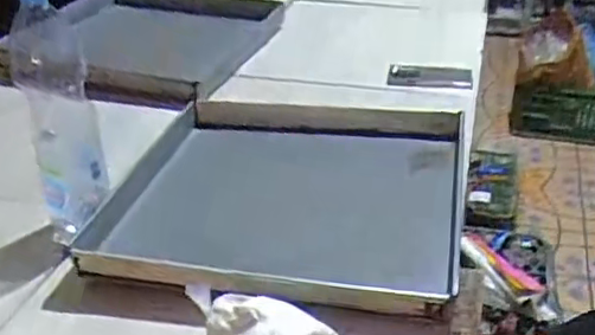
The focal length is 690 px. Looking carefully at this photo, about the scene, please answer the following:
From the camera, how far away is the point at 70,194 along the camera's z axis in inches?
35.30

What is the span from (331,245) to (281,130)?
0.445 meters

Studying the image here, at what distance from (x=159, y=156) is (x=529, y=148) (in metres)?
1.937

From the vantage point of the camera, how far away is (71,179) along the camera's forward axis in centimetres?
88.4

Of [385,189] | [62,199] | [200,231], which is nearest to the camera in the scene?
[62,199]

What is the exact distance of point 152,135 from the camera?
1.331m

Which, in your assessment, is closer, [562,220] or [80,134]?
[80,134]

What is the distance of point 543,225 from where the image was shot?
247.5cm

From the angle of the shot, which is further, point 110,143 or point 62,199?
point 110,143

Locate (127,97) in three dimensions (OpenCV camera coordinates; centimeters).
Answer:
(-30.8, -12.7, 126.4)

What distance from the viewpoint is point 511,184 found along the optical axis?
100.22 inches

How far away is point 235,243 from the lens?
153.5 cm

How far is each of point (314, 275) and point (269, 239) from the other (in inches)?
5.87

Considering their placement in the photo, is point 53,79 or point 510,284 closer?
point 53,79

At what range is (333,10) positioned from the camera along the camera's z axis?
1.785 metres

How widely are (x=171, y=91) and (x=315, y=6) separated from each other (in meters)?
0.588

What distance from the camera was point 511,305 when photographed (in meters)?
0.990

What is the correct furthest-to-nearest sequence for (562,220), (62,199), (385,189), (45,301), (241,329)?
(562,220) > (385,189) > (62,199) > (45,301) > (241,329)

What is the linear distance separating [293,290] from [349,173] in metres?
0.554

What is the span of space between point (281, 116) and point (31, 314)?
1.682ft

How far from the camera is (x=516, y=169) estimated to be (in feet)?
8.373

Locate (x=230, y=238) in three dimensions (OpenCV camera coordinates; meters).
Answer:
(-0.148, 0.158, 1.527)

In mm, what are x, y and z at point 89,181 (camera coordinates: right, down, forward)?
(-266, 18, 894)
